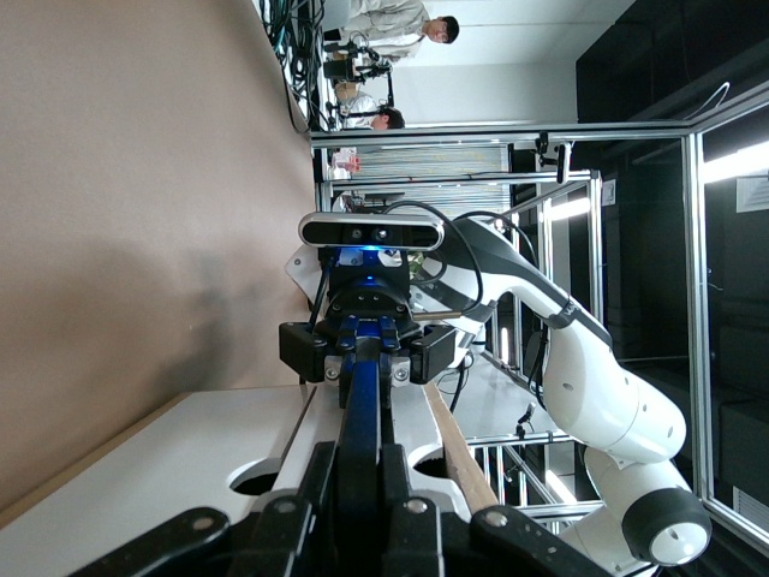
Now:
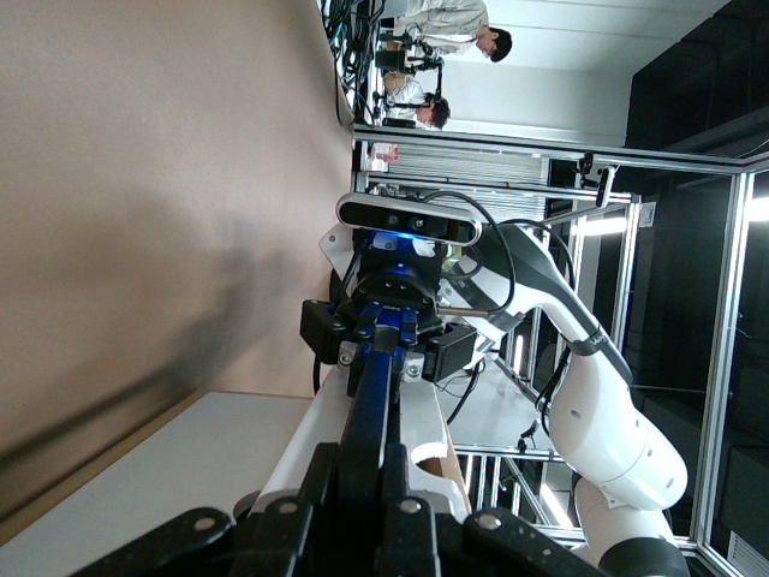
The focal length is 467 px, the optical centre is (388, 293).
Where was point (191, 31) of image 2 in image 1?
[126, 26]
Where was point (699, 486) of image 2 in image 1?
[696, 445]
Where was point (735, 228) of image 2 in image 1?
[692, 189]
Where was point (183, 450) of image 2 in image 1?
[169, 445]
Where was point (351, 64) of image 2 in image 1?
[299, 71]
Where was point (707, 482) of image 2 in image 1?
[702, 440]
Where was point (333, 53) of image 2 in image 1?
[279, 60]
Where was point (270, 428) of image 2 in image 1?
[259, 416]
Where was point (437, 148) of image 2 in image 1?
[397, 147]
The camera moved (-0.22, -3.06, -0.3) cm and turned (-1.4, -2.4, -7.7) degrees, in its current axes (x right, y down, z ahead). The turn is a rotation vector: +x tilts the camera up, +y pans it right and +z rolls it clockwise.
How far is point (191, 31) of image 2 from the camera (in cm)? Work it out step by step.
Match in image 1: (126, 26)
Lens distortion: small
Corrected for the turn = (126, 26) rotated by (1.4, 2.4, 7.7) degrees = (186, -15)
Parallax in y = -15 − 31 = -46 px
Pixels from centre = -15 − 293 = -308 px
Depth = (focal length × move down − pixels from centre × move ahead) / parallax = (467 × (-3.06) − (-308) × (-0.3)) / (-46) = (-1429.02 − 92.4) / (-46) = -1521.42 / (-46) = 33.1 cm
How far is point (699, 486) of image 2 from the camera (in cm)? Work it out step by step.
Match in image 1: (696, 445)
Lens distortion: small
Corrected for the turn = (696, 445) rotated by (1.4, 2.4, 7.7) degrees = (699, 478)
Parallax in y = 478 − 486 = -8 px, too small to triangulate
Depth ≈ 141.1 cm
